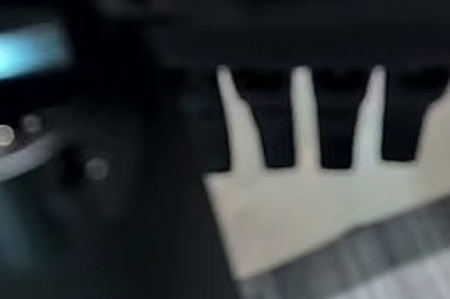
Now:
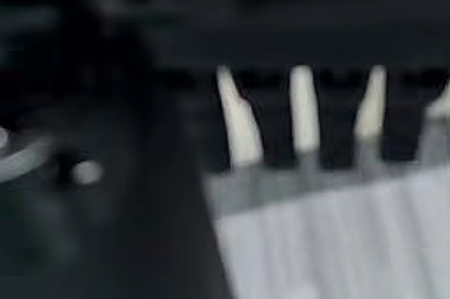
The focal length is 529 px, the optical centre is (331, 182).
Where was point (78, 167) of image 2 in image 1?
on the gripper
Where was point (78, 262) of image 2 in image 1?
on the gripper
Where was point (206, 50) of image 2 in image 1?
on the gripper
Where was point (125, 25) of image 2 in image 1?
on the gripper
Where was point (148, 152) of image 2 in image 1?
on the gripper
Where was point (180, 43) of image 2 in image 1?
on the gripper
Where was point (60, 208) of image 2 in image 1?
on the gripper
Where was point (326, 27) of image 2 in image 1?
on the gripper
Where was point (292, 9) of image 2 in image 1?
on the gripper
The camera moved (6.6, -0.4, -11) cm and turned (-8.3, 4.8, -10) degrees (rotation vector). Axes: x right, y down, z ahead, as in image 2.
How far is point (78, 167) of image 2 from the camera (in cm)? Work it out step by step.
In image 1: it moves with the camera, so can't triangulate
Depth ≈ 5.8 cm
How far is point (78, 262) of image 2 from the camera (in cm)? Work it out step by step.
In image 1: it moves with the camera, so can't triangulate
Depth ≈ 6.0 cm
